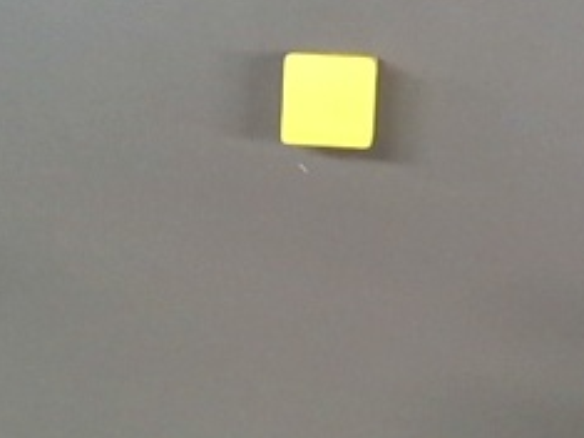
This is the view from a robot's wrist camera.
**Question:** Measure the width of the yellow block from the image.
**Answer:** approx. 1.9 inches

